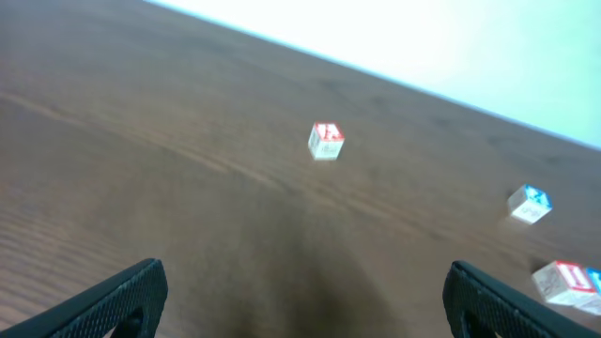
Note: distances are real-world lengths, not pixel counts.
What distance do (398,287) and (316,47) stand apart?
1.508 feet

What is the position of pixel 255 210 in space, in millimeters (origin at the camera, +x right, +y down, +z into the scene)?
(-45, 39, 292)

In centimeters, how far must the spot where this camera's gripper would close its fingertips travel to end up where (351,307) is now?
17.7

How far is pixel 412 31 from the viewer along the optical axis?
21.29 inches

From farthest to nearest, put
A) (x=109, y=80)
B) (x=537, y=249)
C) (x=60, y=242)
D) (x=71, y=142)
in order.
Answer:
(x=109, y=80), (x=537, y=249), (x=71, y=142), (x=60, y=242)

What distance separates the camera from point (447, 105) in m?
0.557

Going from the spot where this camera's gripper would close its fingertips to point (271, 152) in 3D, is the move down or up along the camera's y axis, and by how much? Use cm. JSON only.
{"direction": "up", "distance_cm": 5.4}

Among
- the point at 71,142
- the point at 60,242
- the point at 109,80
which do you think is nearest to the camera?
the point at 60,242

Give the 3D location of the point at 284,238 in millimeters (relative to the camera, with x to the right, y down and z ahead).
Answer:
(-17, 62, 278)

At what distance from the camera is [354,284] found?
0.864 ft

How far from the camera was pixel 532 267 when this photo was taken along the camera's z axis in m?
0.328

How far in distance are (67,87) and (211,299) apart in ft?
0.999

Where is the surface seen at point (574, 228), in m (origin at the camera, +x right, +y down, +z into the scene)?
(0.354, 0.077, 0.394)

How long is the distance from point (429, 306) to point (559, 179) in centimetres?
36.8

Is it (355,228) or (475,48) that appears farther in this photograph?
(475,48)

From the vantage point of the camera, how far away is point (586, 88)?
0.539 m

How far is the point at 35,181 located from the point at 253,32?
43.7 cm

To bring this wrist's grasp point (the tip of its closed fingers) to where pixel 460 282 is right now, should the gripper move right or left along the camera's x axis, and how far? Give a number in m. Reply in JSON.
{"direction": "right", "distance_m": 0.046}

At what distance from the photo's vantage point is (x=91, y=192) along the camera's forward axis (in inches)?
10.34

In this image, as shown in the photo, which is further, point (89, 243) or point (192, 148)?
point (192, 148)

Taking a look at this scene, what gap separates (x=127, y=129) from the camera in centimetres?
32.5

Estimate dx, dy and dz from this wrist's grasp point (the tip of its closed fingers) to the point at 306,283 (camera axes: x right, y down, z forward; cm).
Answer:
(0.4, 6.1, 15.8)

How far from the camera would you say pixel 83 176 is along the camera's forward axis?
27.2 centimetres

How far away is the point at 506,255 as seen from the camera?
1.085 feet

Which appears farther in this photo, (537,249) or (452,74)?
(452,74)

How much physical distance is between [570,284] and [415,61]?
16.61 inches

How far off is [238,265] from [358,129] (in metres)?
0.261
